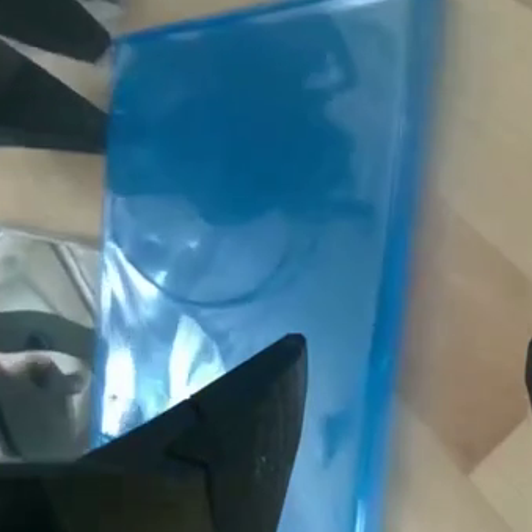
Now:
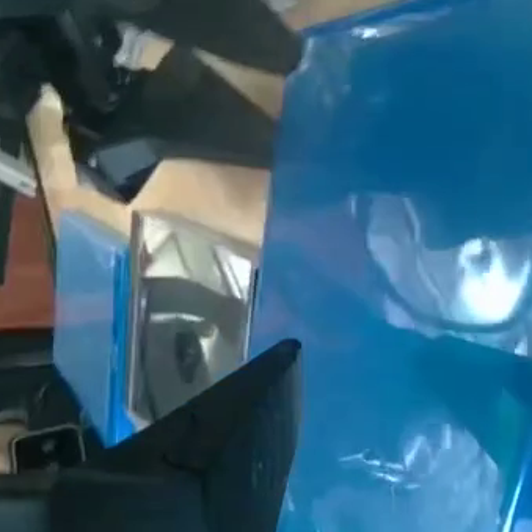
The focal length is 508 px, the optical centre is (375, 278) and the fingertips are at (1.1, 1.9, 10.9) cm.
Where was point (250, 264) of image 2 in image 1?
[98, 254]
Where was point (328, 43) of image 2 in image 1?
[143, 50]
